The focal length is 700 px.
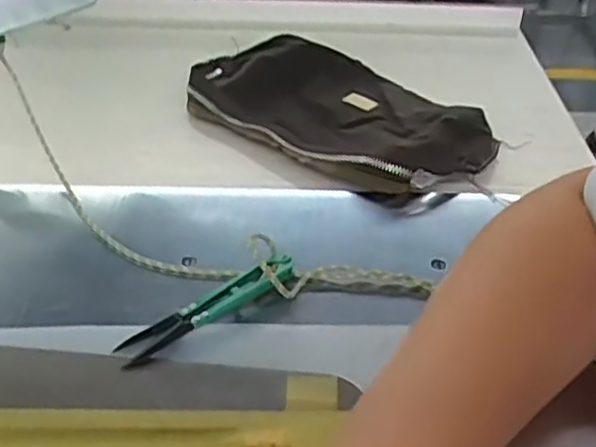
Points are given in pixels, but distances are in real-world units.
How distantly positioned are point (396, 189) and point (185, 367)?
0.190m

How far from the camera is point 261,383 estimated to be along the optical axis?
344 millimetres

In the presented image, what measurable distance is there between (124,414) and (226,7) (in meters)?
0.569

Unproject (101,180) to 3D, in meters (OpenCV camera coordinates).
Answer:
(-0.156, -0.034, 0.562)

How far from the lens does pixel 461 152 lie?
479mm

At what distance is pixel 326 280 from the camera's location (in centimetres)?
40.4

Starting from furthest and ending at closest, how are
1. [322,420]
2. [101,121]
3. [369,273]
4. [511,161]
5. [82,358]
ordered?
[101,121], [511,161], [369,273], [82,358], [322,420]

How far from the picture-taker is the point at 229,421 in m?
0.328

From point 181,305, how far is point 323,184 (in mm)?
150

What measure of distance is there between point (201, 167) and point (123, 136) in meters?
0.080

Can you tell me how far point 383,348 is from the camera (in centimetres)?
37.6

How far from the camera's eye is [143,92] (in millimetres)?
593

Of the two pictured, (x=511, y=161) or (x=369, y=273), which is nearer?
(x=369, y=273)

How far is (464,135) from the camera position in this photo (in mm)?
502

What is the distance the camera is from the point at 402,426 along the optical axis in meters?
0.275

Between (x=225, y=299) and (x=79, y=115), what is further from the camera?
(x=79, y=115)

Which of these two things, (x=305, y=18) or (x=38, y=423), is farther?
(x=305, y=18)

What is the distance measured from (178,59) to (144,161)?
12.1 centimetres

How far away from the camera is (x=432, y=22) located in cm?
77.8

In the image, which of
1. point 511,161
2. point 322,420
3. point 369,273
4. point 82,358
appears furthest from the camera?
point 511,161

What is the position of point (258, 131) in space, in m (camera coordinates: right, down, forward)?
(-0.030, -0.070, 0.535)

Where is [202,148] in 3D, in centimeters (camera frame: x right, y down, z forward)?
(-7.3, -5.8, 54.3)

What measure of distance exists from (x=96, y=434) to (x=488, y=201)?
0.276 meters
